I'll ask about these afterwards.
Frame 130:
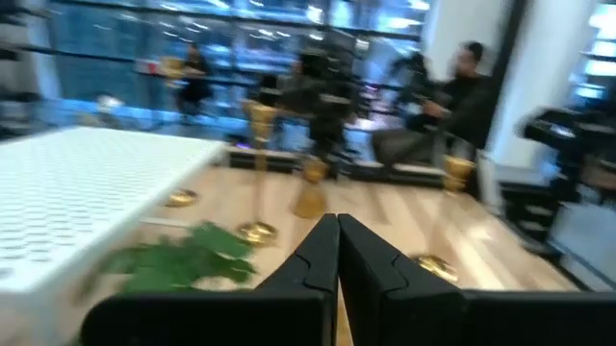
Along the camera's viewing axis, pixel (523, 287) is 42 centimeters out.
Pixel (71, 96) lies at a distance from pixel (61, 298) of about 448 centimeters.
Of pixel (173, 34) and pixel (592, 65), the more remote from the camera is pixel (173, 34).
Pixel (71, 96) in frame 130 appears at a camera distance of 362 centimeters.
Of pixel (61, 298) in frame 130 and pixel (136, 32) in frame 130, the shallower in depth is pixel (61, 298) in frame 130.
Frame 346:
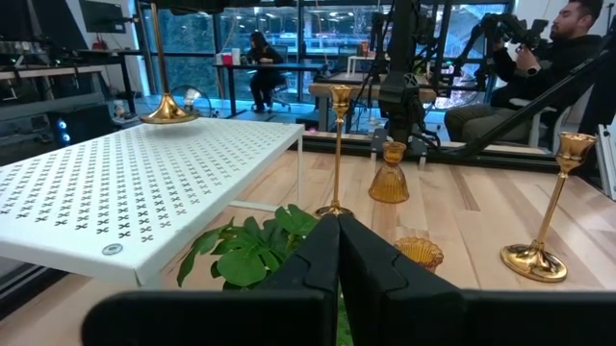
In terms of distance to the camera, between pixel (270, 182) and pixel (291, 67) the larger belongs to pixel (291, 67).
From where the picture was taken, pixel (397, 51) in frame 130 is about 305 centimeters away.
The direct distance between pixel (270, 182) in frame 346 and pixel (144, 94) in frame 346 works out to 417 centimeters.
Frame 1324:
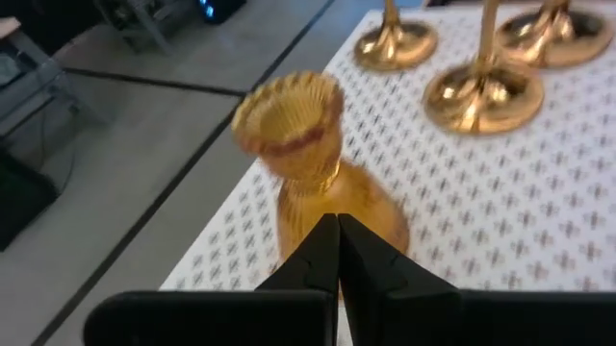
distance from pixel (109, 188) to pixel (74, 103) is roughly 73 centimeters
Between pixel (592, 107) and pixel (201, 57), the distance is 272 centimeters.
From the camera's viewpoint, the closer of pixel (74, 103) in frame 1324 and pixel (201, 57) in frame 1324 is pixel (74, 103) in frame 1324.
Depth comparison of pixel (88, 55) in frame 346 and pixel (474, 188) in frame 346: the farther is pixel (88, 55) in frame 346.
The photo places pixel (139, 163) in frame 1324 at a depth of 190 centimeters.
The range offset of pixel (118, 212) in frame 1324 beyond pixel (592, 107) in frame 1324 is 153 centimeters.
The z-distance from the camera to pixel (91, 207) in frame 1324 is 179 centimeters.
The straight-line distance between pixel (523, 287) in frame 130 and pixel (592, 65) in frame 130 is 324 centimeters.
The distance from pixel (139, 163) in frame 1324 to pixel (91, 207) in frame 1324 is 36 centimeters.
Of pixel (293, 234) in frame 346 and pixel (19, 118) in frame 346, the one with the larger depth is pixel (19, 118) in frame 346.
